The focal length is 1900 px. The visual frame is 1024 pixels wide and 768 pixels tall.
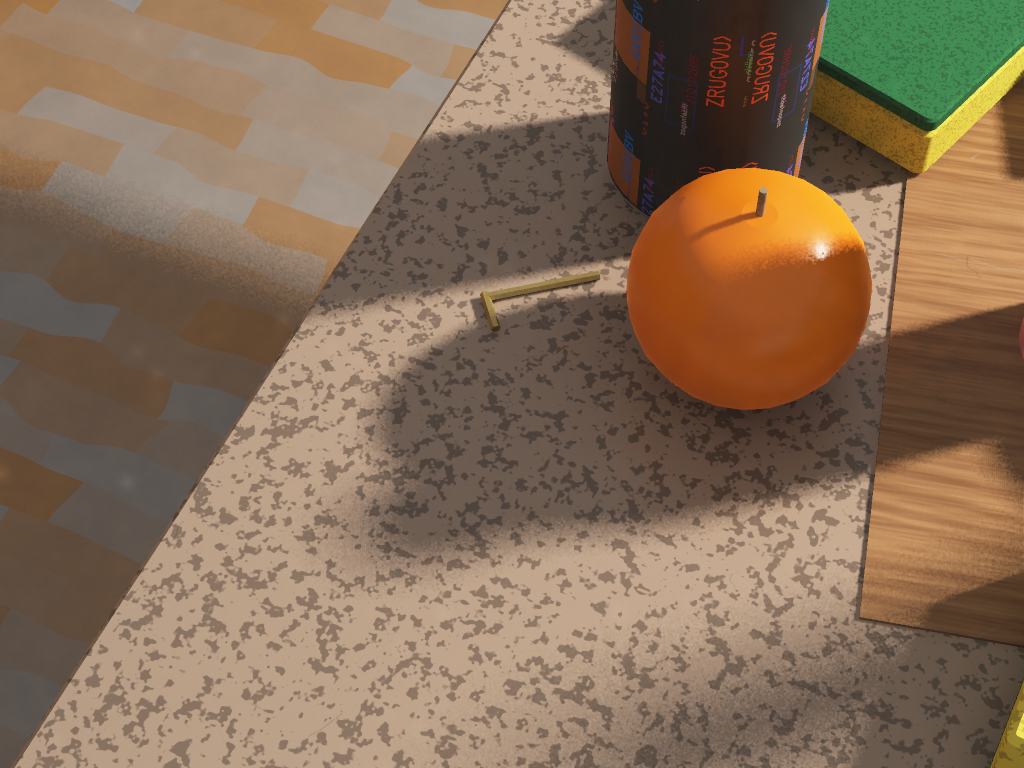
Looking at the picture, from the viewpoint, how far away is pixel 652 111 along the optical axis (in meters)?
0.60

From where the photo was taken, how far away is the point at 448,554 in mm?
563

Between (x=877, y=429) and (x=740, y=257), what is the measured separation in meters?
0.08

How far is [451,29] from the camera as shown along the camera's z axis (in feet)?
5.79

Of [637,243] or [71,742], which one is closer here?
[71,742]

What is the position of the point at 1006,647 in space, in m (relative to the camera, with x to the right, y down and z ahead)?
(0.142, 0.076, 0.544)

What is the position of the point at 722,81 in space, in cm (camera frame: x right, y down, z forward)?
(6.4, -9.2, 57.7)

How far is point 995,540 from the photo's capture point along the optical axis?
0.56m

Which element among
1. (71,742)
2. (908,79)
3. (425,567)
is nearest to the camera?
(71,742)

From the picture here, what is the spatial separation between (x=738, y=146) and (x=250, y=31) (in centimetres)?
123.1

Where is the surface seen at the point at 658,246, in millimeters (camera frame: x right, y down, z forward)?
(43, -41, 560)

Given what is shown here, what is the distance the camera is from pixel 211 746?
525 mm

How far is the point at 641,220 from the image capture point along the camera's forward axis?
641mm

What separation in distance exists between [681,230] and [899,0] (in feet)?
0.54

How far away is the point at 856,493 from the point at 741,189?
3.90 inches

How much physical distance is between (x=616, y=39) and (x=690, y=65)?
0.04 metres

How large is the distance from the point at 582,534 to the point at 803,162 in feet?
0.56

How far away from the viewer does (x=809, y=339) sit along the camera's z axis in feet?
1.80

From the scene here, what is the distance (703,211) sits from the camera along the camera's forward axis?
0.56 meters

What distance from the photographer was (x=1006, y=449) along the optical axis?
584 mm

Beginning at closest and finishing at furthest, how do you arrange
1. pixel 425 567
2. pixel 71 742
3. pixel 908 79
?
pixel 71 742
pixel 425 567
pixel 908 79

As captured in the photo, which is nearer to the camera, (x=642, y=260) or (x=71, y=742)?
(x=71, y=742)
